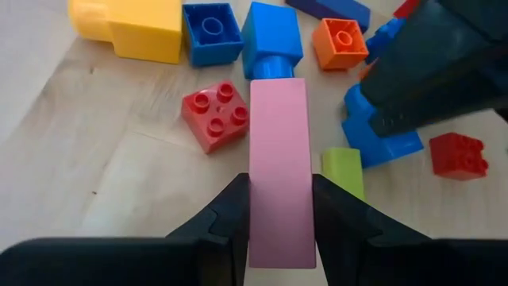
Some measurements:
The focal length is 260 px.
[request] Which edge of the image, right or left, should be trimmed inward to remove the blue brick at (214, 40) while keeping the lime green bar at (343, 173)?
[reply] left
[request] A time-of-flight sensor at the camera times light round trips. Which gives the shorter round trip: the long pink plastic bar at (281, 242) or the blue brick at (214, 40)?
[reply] the long pink plastic bar
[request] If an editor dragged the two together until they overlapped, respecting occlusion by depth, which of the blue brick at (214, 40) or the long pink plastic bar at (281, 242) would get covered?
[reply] the blue brick
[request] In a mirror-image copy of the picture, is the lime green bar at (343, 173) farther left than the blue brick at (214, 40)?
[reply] yes
